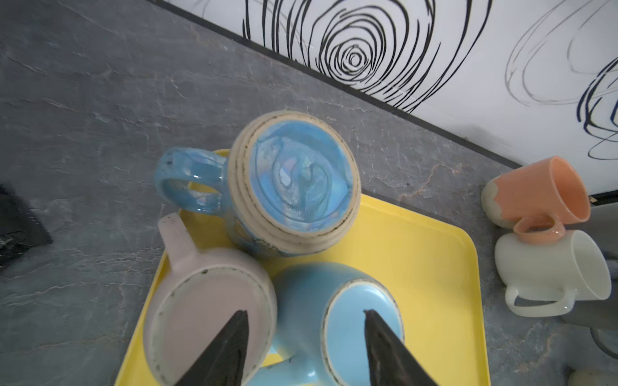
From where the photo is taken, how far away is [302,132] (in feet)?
0.431

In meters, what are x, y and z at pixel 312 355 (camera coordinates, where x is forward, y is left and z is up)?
(0.119, -0.003, -0.082)

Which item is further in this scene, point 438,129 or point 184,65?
point 438,129

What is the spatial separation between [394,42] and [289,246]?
1.059ft

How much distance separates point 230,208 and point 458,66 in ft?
1.268

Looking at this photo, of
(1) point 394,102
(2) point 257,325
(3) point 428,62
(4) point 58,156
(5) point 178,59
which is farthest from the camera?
(1) point 394,102

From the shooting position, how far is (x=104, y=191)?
184mm

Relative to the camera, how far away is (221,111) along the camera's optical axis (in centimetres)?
24.3

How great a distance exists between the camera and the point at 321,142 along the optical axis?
0.135 meters

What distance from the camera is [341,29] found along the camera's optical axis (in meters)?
0.295

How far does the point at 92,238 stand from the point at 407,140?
0.395 meters

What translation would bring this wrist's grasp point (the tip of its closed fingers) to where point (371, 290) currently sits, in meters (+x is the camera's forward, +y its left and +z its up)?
(0.038, -0.040, -0.003)

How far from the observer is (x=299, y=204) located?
0.390 feet

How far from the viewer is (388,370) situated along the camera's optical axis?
68mm

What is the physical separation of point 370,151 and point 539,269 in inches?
10.57

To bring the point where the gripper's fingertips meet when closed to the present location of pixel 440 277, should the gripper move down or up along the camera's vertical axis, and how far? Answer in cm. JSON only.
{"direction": "down", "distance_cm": 5.1}

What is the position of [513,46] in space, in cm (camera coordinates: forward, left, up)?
(29.1, -27.9, 18.9)

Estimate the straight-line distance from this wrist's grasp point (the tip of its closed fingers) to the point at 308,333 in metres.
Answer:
0.038

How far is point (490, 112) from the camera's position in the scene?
385mm

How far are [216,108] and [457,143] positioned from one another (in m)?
0.413

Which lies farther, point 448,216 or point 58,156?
point 448,216

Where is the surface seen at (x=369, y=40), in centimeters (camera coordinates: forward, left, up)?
(30.4, -8.8, 20.6)

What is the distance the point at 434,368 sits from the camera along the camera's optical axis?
0.821 ft

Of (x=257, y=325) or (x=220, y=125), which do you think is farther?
(x=220, y=125)

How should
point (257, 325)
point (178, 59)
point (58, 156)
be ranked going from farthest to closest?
point (178, 59) > point (58, 156) > point (257, 325)

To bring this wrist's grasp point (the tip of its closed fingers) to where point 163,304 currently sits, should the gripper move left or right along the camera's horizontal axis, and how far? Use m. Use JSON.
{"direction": "left", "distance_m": 0.063}

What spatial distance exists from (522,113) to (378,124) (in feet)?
0.897
